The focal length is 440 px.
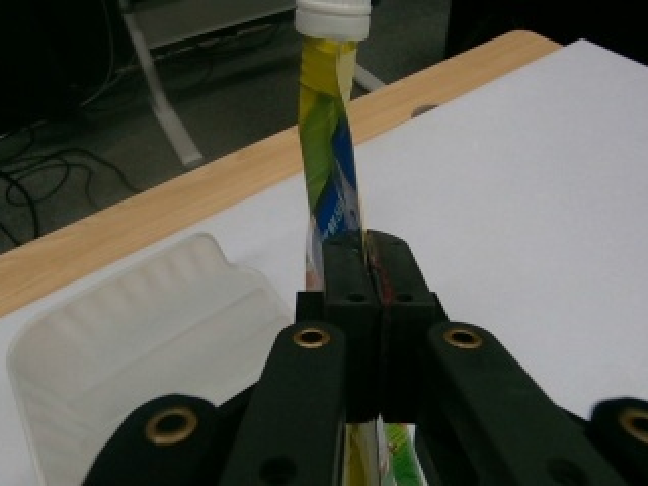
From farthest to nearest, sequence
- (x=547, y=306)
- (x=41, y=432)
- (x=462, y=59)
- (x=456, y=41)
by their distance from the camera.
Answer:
(x=456, y=41) → (x=462, y=59) → (x=547, y=306) → (x=41, y=432)

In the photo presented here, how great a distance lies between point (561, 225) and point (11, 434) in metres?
0.442

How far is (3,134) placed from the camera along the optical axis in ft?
5.281

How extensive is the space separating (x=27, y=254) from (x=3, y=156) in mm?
1468

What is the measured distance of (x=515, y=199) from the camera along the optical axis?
39.5cm

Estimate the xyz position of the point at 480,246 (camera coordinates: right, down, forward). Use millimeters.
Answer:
(130, 3, 365)

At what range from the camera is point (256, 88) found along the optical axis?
1677mm

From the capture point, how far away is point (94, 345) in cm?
26.6

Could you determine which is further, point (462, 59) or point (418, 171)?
point (462, 59)

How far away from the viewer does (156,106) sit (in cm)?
155.3

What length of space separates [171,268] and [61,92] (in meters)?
1.607

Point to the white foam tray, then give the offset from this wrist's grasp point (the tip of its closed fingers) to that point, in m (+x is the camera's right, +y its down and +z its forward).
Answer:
[132,335], offset (-0.131, 0.051, 0.165)

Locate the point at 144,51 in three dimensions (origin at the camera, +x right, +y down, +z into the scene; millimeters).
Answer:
(-576, -615, 1397)

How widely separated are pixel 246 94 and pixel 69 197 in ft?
2.349

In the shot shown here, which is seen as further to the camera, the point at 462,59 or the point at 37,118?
the point at 37,118

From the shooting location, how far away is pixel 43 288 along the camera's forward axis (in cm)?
38.5

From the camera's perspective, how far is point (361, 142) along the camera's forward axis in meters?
0.485

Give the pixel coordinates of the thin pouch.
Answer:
(329, 173)

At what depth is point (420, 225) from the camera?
381 mm
